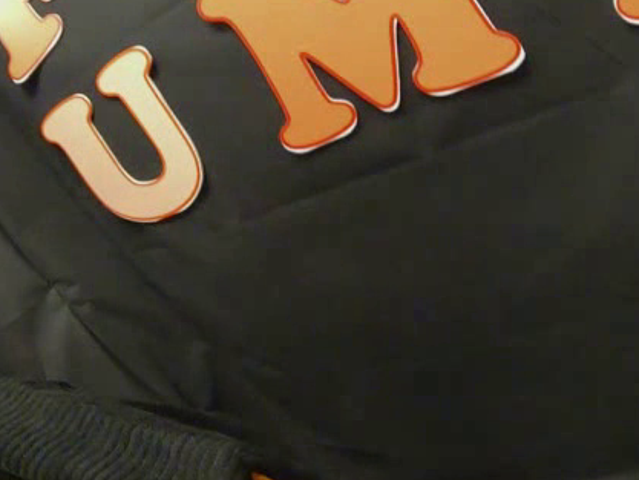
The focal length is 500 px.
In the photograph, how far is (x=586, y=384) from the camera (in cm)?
83.7

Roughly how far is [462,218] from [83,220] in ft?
2.432

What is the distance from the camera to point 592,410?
87.1 centimetres

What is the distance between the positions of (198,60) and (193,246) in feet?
1.266

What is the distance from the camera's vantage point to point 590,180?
2.114 ft

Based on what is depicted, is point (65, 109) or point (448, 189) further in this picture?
point (65, 109)

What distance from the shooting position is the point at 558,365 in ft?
2.726

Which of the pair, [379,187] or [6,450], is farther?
[379,187]

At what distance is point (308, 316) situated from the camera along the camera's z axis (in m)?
0.907

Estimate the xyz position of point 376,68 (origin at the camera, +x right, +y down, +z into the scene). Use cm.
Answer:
(8.7, -26.8, 64.3)

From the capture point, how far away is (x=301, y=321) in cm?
92.0

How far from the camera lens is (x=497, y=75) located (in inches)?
23.87

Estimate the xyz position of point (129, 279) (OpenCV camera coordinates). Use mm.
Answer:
(-404, 100, 990)

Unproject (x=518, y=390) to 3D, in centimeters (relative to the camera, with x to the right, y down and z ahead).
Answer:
(41.1, 33.3, 88.6)

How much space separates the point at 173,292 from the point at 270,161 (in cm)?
40.1

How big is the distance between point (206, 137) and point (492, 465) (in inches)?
41.66

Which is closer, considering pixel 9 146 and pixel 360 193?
pixel 360 193

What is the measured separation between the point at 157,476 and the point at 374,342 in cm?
81.4

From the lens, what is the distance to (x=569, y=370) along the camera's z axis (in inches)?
32.63

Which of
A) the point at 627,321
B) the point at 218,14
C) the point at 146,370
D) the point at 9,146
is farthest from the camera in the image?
the point at 146,370

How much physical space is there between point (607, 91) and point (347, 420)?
3.014 feet

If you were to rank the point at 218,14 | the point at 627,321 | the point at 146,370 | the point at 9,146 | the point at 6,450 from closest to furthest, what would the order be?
the point at 6,450 < the point at 218,14 < the point at 627,321 < the point at 9,146 < the point at 146,370

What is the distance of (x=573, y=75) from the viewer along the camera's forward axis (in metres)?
0.578
